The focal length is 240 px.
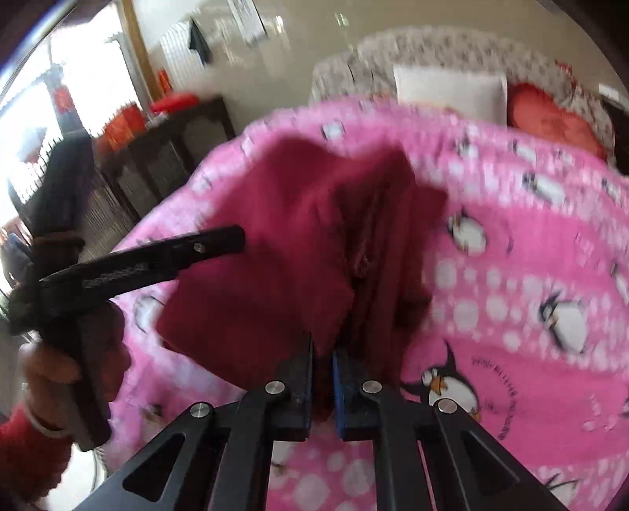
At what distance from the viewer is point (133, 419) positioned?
135mm

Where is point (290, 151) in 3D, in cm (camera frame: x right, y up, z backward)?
(-2.6, 13.0, -22.4)

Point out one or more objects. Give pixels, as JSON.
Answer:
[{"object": "red sleeve", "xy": [28, 460]}, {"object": "red cushion", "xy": [550, 122]}]

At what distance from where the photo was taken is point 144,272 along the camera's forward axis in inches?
3.70

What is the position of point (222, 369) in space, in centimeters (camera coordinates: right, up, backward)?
(-5.8, -5.6, -13.4)

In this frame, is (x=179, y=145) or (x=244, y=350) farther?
(x=179, y=145)

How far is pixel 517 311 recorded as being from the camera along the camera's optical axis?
4.72 inches

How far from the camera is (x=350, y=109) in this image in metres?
0.344

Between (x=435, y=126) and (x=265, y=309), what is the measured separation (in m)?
0.327

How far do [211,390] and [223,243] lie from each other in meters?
0.104

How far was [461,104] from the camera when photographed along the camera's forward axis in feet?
1.580

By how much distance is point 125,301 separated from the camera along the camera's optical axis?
23.7 cm

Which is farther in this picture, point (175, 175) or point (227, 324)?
point (175, 175)

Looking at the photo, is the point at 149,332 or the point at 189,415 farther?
the point at 149,332

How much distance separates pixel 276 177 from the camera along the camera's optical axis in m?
0.193

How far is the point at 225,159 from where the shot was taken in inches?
17.32

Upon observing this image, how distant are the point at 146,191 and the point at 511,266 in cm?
246.9

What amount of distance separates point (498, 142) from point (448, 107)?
43.9 cm
